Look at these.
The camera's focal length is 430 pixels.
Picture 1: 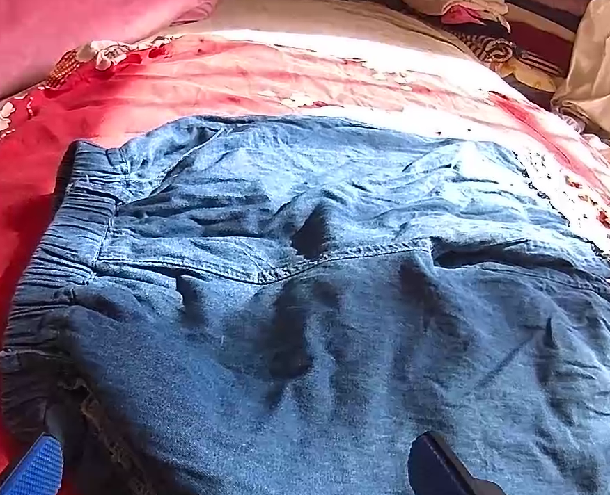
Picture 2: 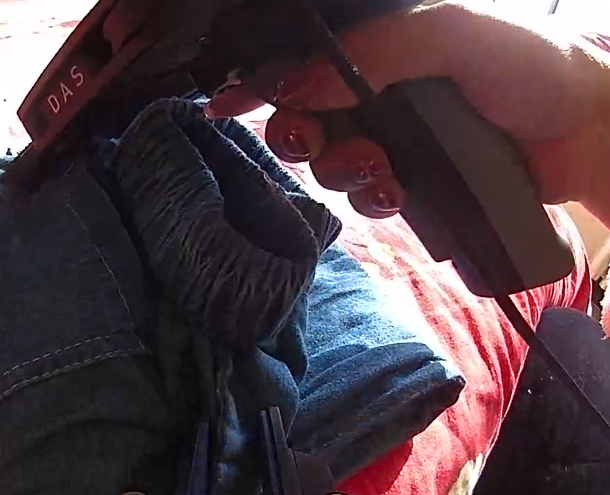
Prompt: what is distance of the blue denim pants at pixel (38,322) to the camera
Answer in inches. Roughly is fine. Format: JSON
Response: {"result_in": 4}

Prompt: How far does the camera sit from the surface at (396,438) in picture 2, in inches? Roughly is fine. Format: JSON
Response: {"result_in": 6}

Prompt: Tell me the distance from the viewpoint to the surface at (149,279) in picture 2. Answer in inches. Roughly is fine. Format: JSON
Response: {"result_in": 5}

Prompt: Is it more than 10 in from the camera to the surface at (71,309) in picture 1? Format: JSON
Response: {"result": false}

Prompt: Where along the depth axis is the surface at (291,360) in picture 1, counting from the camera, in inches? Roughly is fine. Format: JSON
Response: {"result_in": 7}

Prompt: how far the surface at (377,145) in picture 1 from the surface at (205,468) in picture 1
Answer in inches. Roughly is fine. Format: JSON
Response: {"result_in": 13}

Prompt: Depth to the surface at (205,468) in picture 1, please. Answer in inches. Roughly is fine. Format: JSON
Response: {"result_in": 5}

